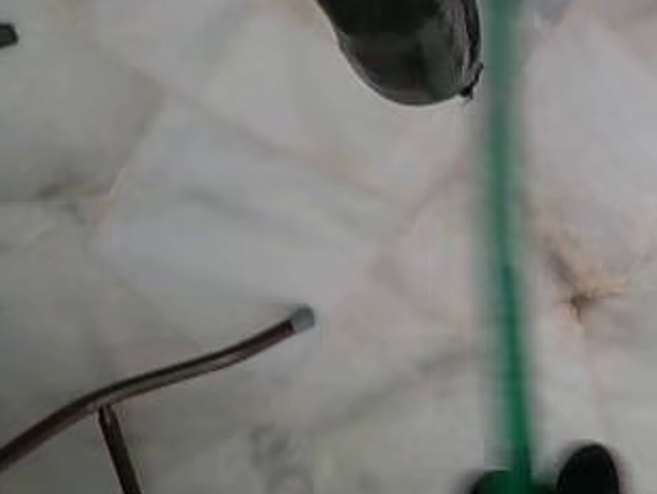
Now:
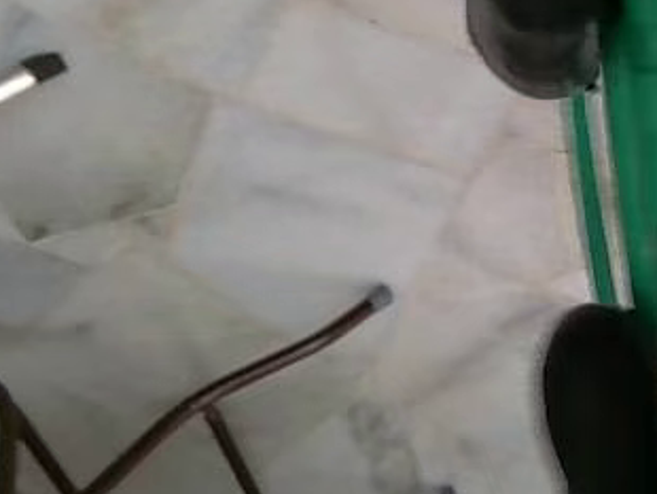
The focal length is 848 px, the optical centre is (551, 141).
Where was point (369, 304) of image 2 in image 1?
[290, 325]
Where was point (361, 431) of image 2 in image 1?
[261, 454]
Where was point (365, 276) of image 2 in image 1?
[290, 296]
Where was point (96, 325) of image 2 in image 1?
[3, 307]
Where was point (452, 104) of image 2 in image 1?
[404, 136]
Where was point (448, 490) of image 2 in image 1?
out of view
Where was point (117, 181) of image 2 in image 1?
[51, 162]
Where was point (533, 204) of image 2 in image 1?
[470, 247]
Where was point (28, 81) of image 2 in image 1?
out of view
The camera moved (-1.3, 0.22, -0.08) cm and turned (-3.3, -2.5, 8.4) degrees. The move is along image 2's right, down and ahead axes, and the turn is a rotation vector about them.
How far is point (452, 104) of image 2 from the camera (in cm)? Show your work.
Match in image 1: (404, 136)
Lens distortion: small
Corrected for the turn = (404, 136) rotated by (3.3, 2.5, -8.4) degrees = (439, 106)
Parallax in x = 439 - 452 = -13 px
Pixels from centre = 439 - 551 = -112 px
Depth = (focal length * move right - pixels from centre * move ahead) / parallax = (848 * (-1.3) - (-112) * (-0.08)) / (-13) = (-1102.4 - 8.96) / (-13) = -1111.36 / (-13) = 85.5 cm
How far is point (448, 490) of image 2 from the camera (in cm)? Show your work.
Match in image 1: out of view, so can't triangulate
Estimated depth ≈ 119.7 cm
